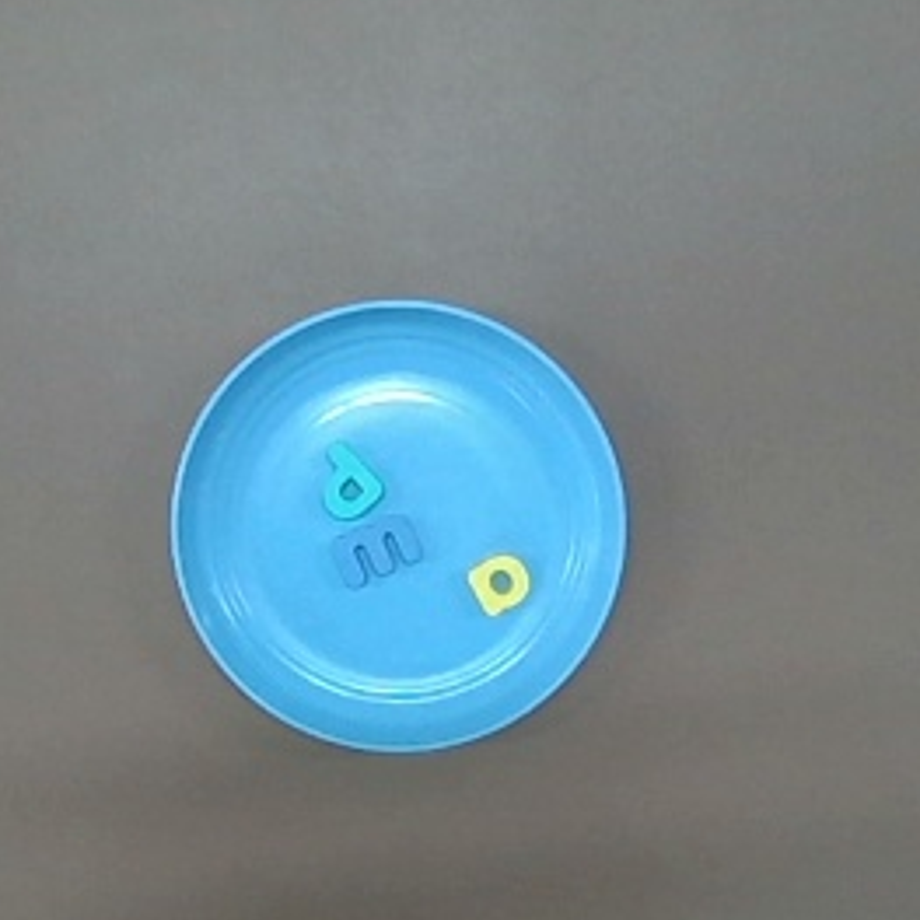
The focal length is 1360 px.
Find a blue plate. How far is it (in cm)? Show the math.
Position in the image: (400, 512)
Opposite edges: (173, 526), (624, 526)
Apparent span = 624 - 173 = 451 px
Physical span ≈ 19.7 cm
Depth = focal length · physical span / apparent span = 1360 · 19.7 / 451 = 59.4 cm
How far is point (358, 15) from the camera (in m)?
0.574
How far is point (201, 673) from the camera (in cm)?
62.8
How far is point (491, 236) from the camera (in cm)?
59.0
